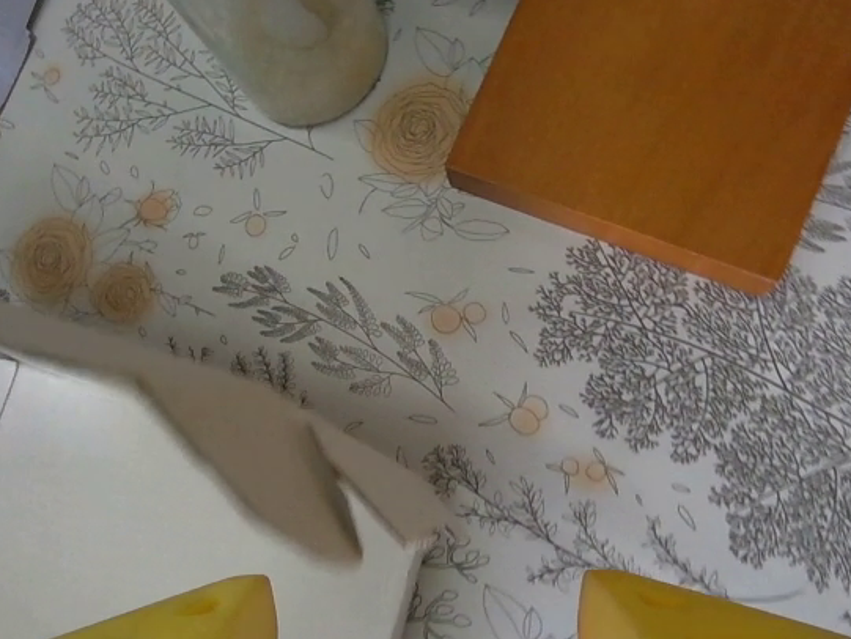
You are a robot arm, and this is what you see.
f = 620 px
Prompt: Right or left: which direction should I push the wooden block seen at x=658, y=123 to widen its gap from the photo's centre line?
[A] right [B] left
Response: A

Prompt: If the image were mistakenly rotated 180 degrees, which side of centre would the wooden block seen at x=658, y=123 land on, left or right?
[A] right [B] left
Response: B

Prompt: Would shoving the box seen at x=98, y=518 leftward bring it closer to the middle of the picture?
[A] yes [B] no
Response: B

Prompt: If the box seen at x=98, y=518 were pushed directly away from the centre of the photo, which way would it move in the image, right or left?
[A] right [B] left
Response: B

